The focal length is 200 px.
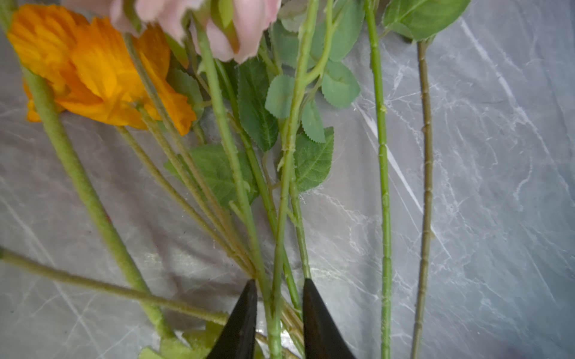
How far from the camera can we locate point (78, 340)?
113mm

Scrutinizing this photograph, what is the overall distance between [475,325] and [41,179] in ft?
1.04

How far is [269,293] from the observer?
0.10 meters

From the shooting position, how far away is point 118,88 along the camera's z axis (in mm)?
94

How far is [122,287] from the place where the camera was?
0.383 ft

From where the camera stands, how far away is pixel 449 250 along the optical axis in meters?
0.16

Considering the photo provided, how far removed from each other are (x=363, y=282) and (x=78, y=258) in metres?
0.18

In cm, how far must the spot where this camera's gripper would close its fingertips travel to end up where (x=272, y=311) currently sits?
1.1

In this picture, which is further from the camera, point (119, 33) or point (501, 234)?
point (501, 234)

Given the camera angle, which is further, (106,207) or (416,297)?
(416,297)

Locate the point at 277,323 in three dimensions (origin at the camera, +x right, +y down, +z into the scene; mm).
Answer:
(-1, 66, 96)

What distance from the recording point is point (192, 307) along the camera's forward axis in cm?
12.4

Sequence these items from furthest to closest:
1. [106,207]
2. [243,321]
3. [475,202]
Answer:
[475,202] > [106,207] > [243,321]

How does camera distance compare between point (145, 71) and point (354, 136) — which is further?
point (354, 136)

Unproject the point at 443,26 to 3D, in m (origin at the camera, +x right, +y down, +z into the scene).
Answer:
(0.092, -0.078, 0.113)

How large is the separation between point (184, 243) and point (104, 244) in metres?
0.04

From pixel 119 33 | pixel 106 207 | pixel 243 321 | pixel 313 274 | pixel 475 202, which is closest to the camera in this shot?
pixel 243 321

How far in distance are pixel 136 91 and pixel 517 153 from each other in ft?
0.94

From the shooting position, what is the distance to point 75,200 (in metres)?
0.11

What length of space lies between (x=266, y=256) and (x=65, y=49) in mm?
140

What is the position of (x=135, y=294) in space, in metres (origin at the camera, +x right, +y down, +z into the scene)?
(-0.084, 0.064, 0.116)

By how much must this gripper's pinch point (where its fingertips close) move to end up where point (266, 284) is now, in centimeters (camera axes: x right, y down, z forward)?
(-0.6, 0.0, 0.7)

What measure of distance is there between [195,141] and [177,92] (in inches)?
1.08

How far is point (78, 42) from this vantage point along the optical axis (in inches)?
3.53

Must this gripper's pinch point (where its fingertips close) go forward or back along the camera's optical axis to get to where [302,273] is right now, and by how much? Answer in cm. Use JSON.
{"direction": "forward", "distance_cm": 4.3}

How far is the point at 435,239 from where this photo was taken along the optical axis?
6.21 inches

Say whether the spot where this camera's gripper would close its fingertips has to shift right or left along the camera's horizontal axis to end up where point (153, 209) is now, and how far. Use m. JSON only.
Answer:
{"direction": "left", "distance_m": 0.075}
